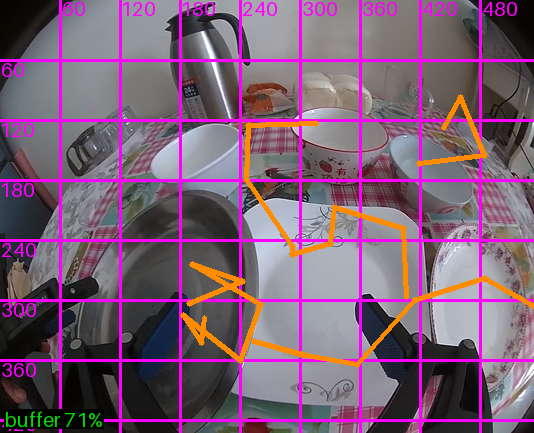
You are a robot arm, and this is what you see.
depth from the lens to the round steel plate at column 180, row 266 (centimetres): 17.9
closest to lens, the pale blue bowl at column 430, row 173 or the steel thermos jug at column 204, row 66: pale blue bowl
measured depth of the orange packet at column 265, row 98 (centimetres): 33.1
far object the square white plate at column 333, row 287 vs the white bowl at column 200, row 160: white bowl
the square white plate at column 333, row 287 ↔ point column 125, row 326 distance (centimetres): 21.2
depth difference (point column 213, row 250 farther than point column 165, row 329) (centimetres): 9.6
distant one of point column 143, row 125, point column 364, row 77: point column 143, row 125
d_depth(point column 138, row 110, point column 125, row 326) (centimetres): 32.2
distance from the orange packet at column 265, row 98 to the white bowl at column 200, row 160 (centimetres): 18.9
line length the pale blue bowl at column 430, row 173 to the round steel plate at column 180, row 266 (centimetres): 30.6
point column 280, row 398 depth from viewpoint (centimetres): 10.5
